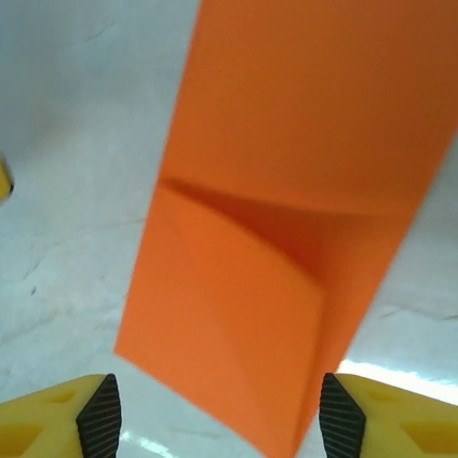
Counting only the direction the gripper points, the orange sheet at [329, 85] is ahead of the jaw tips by 77 mm.
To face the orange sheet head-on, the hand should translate 36 mm right and 56 mm up.
